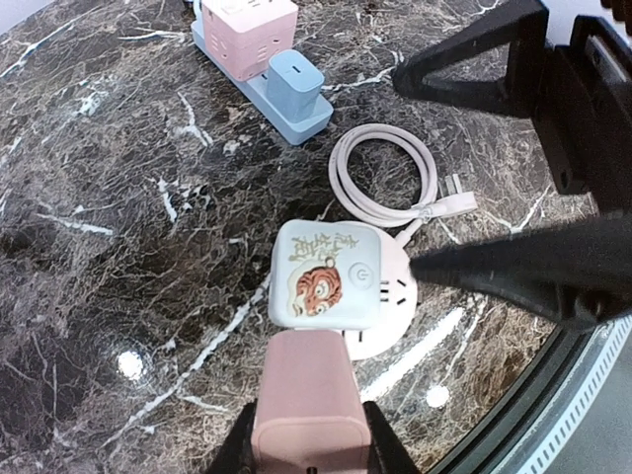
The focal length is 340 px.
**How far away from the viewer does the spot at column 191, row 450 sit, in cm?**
Roughly 21.3 cm.

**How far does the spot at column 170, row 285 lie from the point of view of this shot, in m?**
I'd say 0.243 m.

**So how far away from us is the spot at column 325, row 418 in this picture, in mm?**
67 mm, roughly.

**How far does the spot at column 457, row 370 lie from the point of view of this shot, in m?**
0.261 m, roughly.

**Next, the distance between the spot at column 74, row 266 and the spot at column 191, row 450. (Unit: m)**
It comes to 0.174 m.

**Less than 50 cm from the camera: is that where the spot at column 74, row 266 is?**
Yes.

